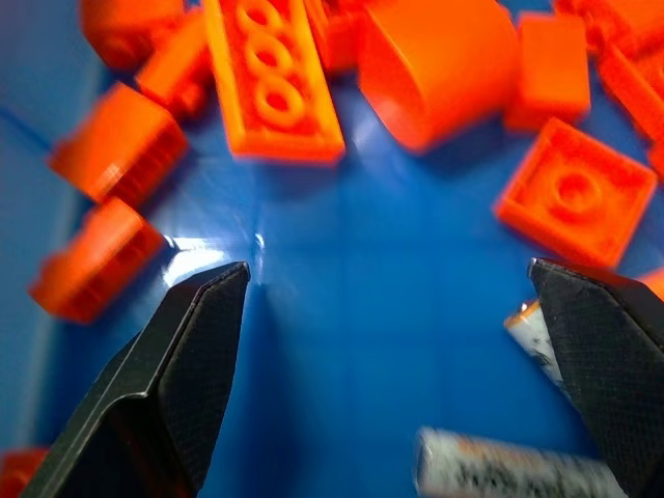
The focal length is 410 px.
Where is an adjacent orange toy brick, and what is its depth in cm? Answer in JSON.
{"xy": [577, 196], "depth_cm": 11.1}
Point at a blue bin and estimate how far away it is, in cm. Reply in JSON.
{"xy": [388, 272], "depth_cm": 11.2}
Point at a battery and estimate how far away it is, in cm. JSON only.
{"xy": [458, 466], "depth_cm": 8.6}
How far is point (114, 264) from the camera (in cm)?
10.2
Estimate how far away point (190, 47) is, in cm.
11.9
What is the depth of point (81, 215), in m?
0.11
